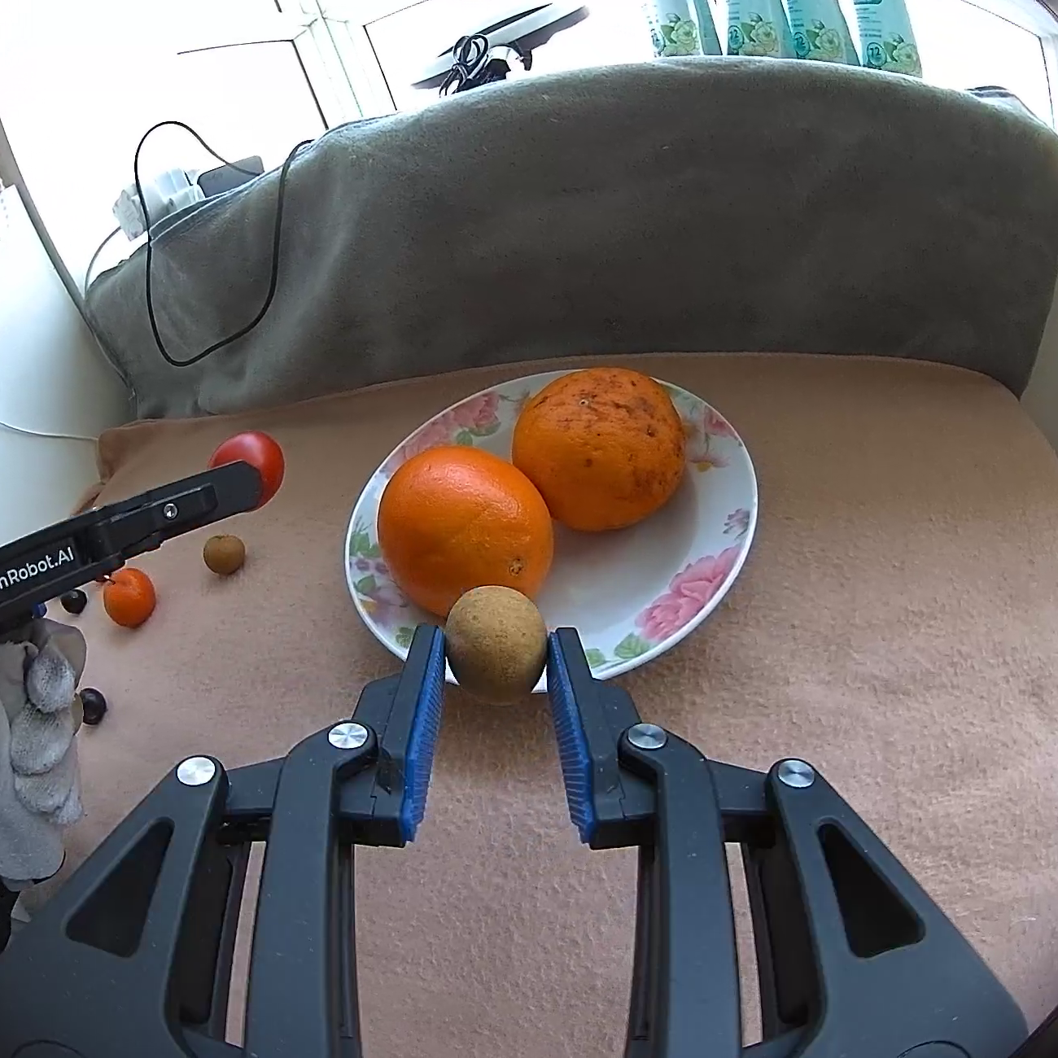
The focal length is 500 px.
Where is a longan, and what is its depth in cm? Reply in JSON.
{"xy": [496, 654], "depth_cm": 11.2}
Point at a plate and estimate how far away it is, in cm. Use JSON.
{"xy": [690, 602], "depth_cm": 15.6}
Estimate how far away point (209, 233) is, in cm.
27.7
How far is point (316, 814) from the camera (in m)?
0.057
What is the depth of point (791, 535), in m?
0.187
